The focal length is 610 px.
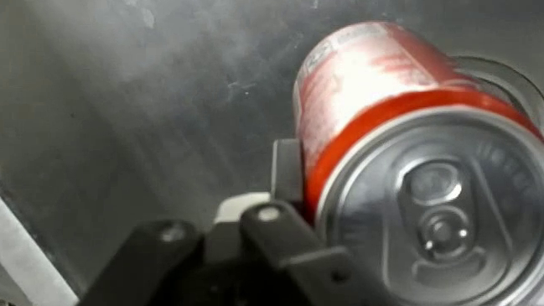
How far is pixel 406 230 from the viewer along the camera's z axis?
0.14 metres

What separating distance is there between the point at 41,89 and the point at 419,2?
204mm

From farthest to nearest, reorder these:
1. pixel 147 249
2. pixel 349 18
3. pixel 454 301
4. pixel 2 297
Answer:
pixel 2 297 → pixel 349 18 → pixel 454 301 → pixel 147 249

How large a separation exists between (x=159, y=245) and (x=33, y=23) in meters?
0.25

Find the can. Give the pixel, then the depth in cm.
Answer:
(445, 212), 13.8 cm

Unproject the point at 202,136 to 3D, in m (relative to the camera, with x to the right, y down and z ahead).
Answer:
(-0.042, -0.011, 0.375)

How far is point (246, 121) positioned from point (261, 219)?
25.0 centimetres

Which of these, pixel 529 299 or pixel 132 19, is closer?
pixel 529 299

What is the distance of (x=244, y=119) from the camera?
0.37m

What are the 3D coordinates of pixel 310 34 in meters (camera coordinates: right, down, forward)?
(0.022, -0.068, 0.347)

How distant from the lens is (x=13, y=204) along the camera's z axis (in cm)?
22.2

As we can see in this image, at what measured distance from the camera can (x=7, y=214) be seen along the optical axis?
218 mm

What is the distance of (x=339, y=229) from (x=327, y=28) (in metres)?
0.23

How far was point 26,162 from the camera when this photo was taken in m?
0.25

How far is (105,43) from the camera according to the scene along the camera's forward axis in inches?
13.86

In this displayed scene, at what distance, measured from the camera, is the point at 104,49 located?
0.35 metres

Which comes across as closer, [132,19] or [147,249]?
[147,249]

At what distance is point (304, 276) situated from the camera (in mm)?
98
